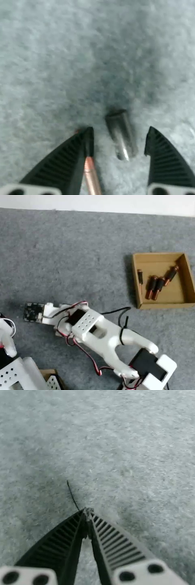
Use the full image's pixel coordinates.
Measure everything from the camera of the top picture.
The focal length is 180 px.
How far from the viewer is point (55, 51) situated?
0.13 meters

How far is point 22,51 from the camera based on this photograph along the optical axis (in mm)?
129

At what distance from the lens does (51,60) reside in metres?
0.13

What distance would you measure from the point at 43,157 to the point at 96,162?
0.130 ft

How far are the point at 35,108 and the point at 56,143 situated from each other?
0.03 meters

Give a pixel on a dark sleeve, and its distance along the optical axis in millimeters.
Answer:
(121, 137), 133 millimeters

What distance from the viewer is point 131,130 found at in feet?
0.46

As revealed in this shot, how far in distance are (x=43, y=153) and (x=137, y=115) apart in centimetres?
7.6

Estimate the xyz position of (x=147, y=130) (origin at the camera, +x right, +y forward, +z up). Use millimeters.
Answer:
(40, 145, -27)

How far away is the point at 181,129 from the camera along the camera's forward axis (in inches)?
5.88

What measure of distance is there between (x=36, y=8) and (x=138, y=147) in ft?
0.42

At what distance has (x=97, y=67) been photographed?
0.447 feet

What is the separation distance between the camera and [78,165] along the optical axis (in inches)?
3.87

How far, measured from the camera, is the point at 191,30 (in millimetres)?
144

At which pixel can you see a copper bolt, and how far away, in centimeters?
(91, 174), 13.4 centimeters

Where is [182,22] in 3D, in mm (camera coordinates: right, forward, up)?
(68, 143, 60)
